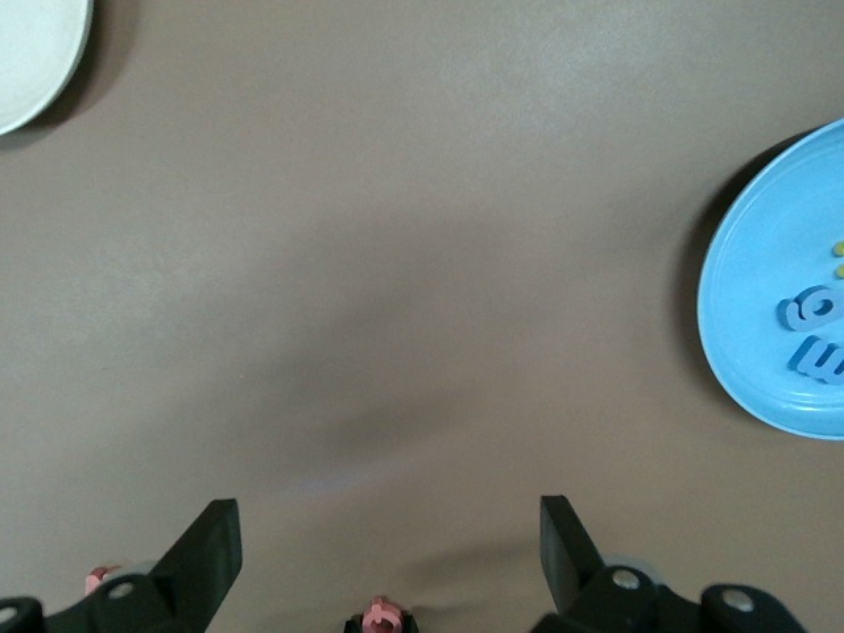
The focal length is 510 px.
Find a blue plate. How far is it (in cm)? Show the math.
Location: (772, 286)
Edges: (770, 164), (770, 423)
Size in pixels = 423 - 164 = 259 px
True size ≈ 15.9 cm
Depth = focal length × true size / size in pixels = 510 × 15.9 / 259 = 31.3 cm
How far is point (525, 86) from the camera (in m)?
0.292
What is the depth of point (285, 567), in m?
0.400
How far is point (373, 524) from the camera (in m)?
0.384
